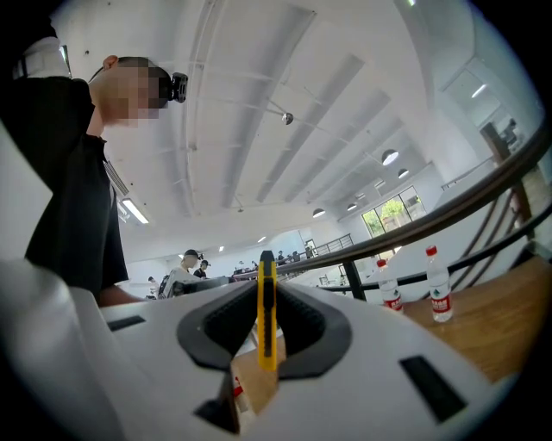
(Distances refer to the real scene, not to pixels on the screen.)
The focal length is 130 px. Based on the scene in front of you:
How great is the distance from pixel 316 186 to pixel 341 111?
3174mm

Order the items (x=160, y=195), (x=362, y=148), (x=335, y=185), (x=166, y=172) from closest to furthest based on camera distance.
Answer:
1. (x=166, y=172)
2. (x=160, y=195)
3. (x=362, y=148)
4. (x=335, y=185)

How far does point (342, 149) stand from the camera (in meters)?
3.535

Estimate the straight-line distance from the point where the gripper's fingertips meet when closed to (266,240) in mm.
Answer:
5793

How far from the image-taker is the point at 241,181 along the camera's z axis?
3.884 meters

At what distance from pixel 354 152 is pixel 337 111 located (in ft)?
6.348

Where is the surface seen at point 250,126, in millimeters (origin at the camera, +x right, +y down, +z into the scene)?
(-421, -1945, 2328)

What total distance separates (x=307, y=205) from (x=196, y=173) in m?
5.066

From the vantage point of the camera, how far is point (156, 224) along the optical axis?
3.546 m

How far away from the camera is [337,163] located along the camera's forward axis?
4.180m

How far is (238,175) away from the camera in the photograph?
3.346 meters

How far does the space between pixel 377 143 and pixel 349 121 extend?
1.773 m

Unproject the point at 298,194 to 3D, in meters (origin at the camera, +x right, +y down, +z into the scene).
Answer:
(1.175, -1.083, 5.329)

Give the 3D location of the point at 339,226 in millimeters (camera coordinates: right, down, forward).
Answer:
(3663, 335, 6458)

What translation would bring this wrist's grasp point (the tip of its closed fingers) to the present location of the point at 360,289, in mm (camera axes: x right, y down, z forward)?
(483, 322, 456)

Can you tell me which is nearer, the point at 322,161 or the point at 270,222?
the point at 322,161

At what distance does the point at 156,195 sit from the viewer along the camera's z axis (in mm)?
2663

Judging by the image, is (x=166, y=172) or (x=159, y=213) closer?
(x=166, y=172)

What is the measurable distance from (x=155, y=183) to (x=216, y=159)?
5.099ft

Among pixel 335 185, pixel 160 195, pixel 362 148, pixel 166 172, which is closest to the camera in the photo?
pixel 166 172

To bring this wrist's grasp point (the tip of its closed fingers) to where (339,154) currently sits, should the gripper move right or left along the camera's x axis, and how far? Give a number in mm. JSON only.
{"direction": "right", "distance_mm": 2277}

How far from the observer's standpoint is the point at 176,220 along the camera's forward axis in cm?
387.5

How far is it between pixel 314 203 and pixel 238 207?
12.676 ft

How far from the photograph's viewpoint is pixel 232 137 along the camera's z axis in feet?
7.967

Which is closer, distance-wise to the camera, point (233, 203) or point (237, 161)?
point (237, 161)

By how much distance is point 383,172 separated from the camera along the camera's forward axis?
465.0cm

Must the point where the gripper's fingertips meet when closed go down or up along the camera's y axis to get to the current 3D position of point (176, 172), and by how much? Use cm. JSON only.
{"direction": "up", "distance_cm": 109.5}
